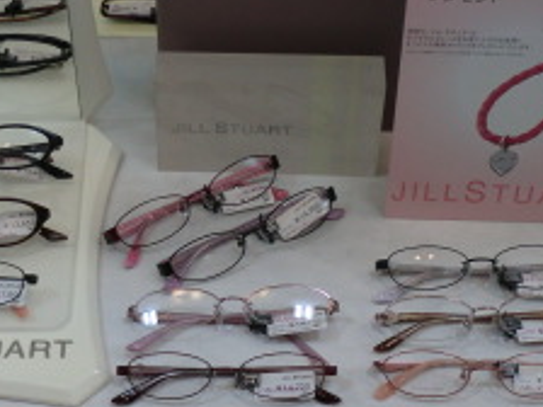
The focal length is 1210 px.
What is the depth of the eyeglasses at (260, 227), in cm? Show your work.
Endpoints: (163, 279), (337, 198)
True span ≈ 12.6 cm
Apparent span = sqrt((337 - 163)^2 + (279 - 198)^2) = 192 px
Distance = focal length * true span / apparent span = 1210 * 12.6 / 192 = 79.4 cm
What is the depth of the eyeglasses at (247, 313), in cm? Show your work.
Endpoints: (127, 317), (340, 306)
True span ≈ 13.5 cm
Apparent span = sqrt((340 - 127)^2 + (317 - 306)^2) = 213 px
Distance = focal length * true span / apparent span = 1210 * 13.5 / 213 = 76.7 cm
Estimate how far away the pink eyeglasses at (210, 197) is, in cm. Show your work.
Endpoints: (106, 243), (279, 163)
True span ≈ 12.9 cm
Apparent span = sqrt((279 - 106)^2 + (243 - 163)^2) = 191 px
Distance = focal length * true span / apparent span = 1210 * 12.9 / 191 = 81.7 cm
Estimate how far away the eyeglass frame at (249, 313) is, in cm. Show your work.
Endpoints: (127, 318), (340, 306)
True span ≈ 13.5 cm
Apparent span = sqrt((340 - 127)^2 + (318 - 306)^2) = 213 px
Distance = focal length * true span / apparent span = 1210 * 13.5 / 213 = 76.7 cm
